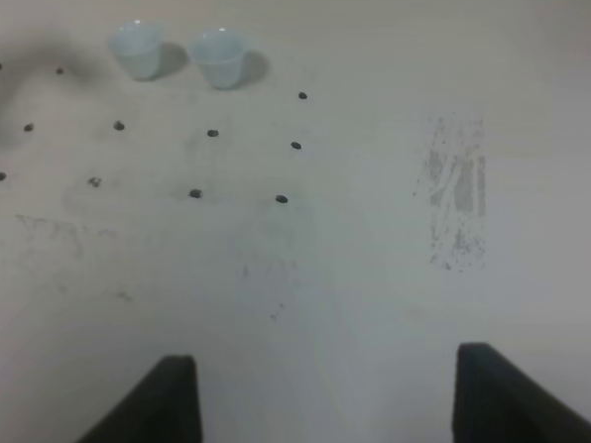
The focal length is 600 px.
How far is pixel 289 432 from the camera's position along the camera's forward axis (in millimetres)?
366

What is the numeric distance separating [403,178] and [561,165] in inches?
5.19

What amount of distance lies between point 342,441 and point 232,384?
0.08 m

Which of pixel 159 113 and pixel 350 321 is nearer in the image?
pixel 350 321

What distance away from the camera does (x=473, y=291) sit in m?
0.42

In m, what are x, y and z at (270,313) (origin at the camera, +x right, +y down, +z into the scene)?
(-0.018, 0.065, 0.420)

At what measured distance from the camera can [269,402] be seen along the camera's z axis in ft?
1.24

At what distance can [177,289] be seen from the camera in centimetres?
43.6

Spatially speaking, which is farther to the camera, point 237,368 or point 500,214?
point 500,214

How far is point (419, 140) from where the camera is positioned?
527 millimetres

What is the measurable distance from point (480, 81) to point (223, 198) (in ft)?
0.90

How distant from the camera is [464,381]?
0.362ft

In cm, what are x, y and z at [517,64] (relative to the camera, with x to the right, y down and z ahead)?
(21.6, -15.3, 58.9)

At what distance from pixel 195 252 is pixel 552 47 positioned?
16.39 inches

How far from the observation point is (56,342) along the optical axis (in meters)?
0.41

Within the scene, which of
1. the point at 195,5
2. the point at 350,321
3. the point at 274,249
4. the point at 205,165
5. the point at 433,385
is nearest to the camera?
the point at 433,385

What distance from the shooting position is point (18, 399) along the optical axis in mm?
387

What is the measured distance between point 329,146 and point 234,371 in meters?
0.22

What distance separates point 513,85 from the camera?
1.867 feet

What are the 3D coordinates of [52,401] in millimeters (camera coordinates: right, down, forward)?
(-156, 116, 386)

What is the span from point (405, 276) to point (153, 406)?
0.36m

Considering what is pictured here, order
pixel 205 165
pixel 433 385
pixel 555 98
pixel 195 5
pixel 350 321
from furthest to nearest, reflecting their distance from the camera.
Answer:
pixel 195 5, pixel 555 98, pixel 205 165, pixel 350 321, pixel 433 385
